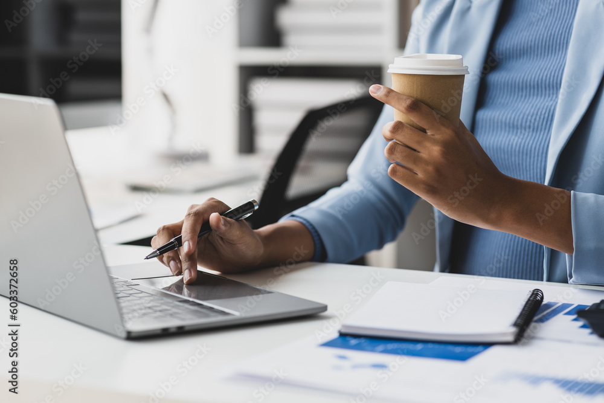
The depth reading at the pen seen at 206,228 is 111 centimetres.
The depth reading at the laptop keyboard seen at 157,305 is 95 centimetres.
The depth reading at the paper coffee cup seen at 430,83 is 99 centimetres.
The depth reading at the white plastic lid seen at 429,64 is 97 centimetres.
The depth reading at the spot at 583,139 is 126 centimetres.
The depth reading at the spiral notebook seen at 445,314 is 92 centimetres.
